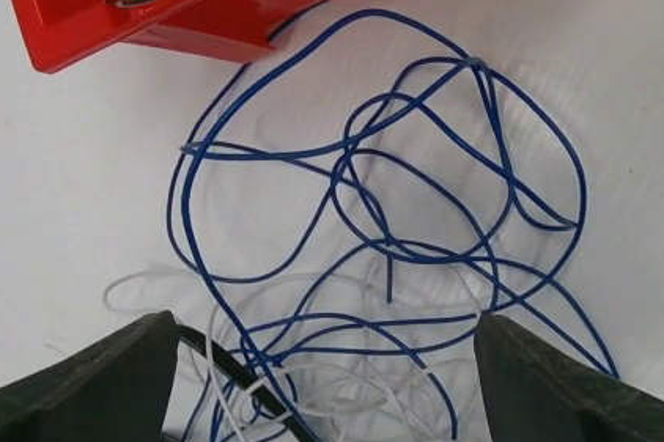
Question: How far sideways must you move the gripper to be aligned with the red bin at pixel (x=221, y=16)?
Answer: 3.4 centimetres to the left

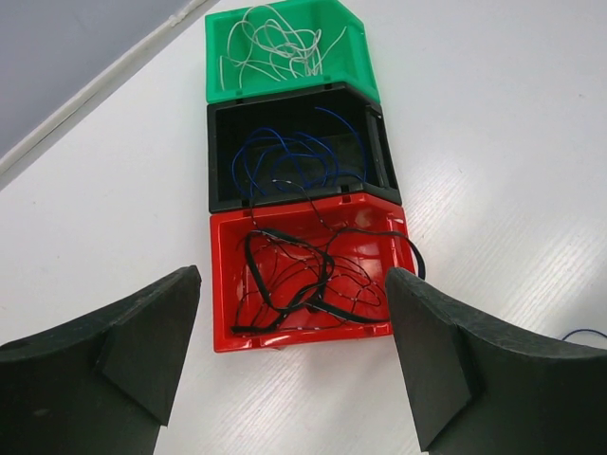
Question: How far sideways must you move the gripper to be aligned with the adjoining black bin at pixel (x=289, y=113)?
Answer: 1.1 centimetres to the left

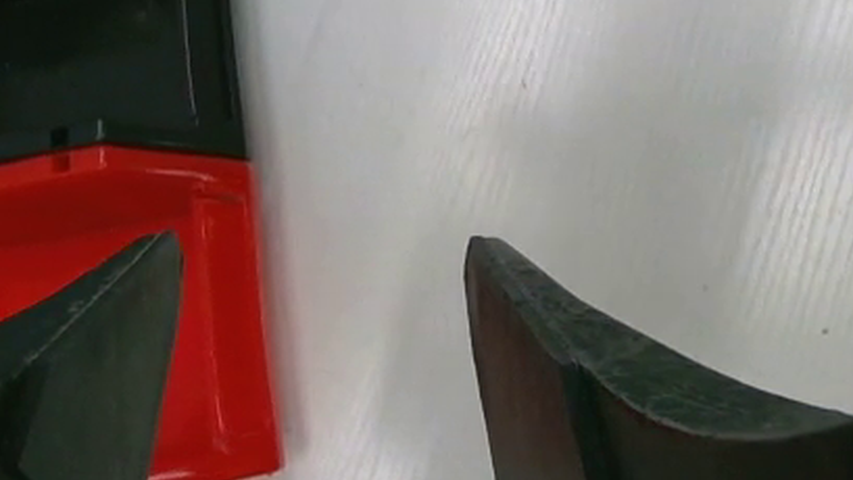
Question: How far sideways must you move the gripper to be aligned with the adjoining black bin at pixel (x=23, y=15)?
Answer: 15.2 centimetres to the left

